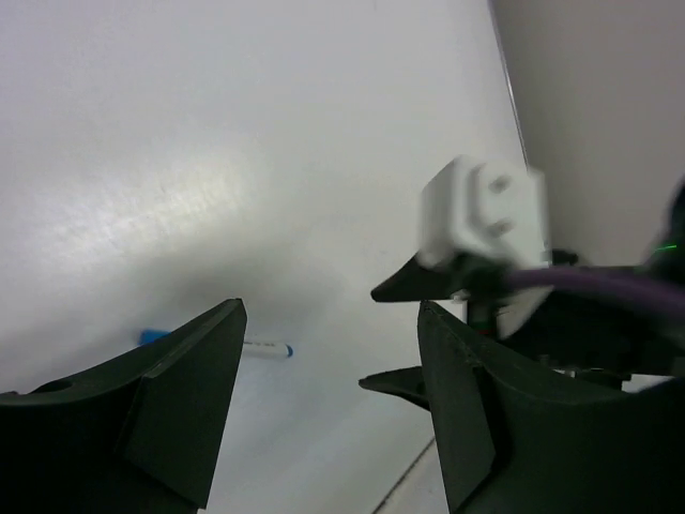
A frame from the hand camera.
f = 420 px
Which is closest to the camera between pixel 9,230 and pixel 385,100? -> pixel 9,230
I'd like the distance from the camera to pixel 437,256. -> 16.7cm
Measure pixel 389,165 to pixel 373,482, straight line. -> 33.2cm
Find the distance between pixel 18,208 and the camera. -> 24.1cm
